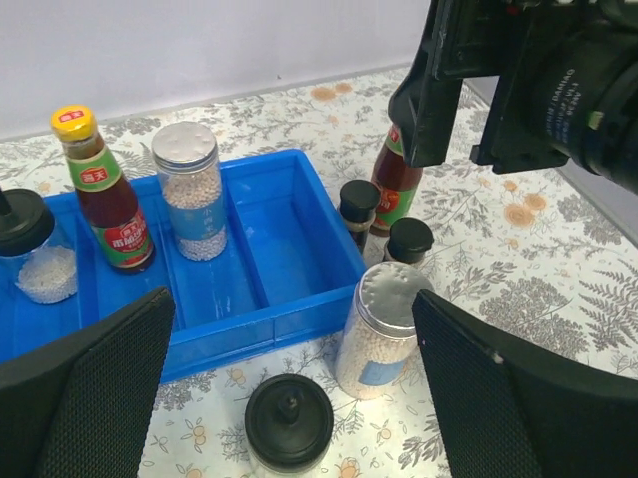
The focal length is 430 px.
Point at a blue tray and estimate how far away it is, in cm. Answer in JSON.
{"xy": [226, 330], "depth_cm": 35.7}
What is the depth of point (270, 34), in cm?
66.4
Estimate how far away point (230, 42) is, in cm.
64.8
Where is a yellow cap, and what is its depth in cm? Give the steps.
Pixel: (73, 120)
Opposite edges: (52, 128), (94, 118)
Apparent size = sqrt((94 - 52)**2 + (128 - 118)**2) = 43 px
Actual size ~ 3.2 cm
Depth = focal length * actual size / apparent size = 430 * 3.2 / 43 = 32.0 cm
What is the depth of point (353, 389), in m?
0.396
